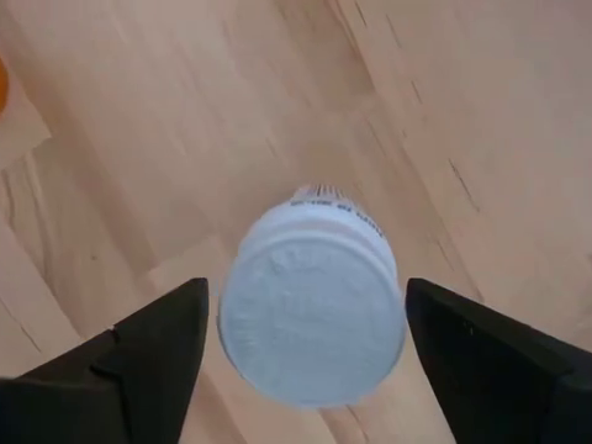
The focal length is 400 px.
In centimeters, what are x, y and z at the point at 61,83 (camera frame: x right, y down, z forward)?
(-10.9, -6.4, 17.9)

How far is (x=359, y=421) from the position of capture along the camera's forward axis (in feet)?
0.645

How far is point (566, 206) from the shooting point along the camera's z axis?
0.175 m

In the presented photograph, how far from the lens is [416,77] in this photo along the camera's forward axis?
0.559 ft

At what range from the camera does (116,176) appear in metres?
0.185

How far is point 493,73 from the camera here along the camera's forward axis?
0.553 ft

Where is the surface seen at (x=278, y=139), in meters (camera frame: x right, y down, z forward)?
(-0.008, -0.036, 0.178)

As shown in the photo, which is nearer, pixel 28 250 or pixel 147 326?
pixel 147 326

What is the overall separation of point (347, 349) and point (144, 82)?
0.149 metres

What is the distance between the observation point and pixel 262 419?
0.200 m

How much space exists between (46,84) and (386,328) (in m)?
0.185

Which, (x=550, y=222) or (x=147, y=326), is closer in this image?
(x=147, y=326)

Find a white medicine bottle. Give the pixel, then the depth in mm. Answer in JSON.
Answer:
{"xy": [310, 300], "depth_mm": 89}

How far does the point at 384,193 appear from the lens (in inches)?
7.03

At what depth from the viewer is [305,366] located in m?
0.091

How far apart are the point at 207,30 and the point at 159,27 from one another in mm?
22
